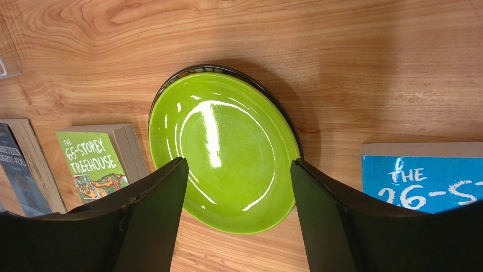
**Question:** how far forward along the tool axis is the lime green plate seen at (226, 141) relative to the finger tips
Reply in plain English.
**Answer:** Around 51 mm to go.

